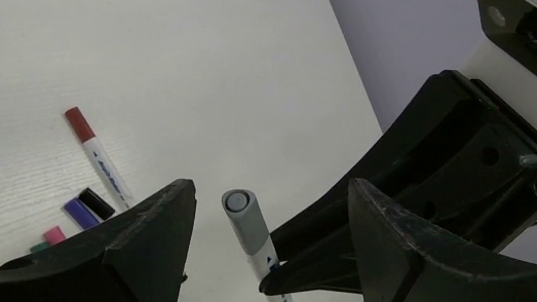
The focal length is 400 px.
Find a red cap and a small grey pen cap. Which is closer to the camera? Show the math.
Red cap: at (74, 115), depth ~ 34.1 cm
Small grey pen cap: at (240, 208), depth ~ 14.4 cm
Compare the depths: 14.4 < 34.1
Answer: small grey pen cap
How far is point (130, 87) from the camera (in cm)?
39.4
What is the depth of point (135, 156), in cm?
37.7
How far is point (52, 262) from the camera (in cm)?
7.3
